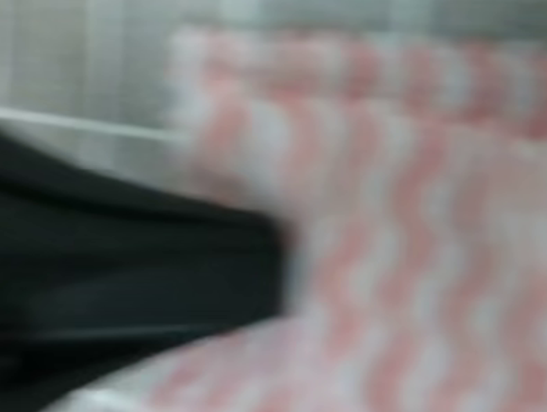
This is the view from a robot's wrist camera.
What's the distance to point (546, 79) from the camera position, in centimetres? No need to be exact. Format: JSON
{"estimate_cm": 17}
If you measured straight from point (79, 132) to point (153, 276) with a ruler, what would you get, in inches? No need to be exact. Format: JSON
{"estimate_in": 3}
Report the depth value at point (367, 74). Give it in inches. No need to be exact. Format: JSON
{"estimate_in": 8}
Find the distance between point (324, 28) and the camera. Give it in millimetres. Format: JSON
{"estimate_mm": 208}
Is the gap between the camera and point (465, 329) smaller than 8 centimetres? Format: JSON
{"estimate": false}
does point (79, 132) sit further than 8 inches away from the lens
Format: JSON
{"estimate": true}
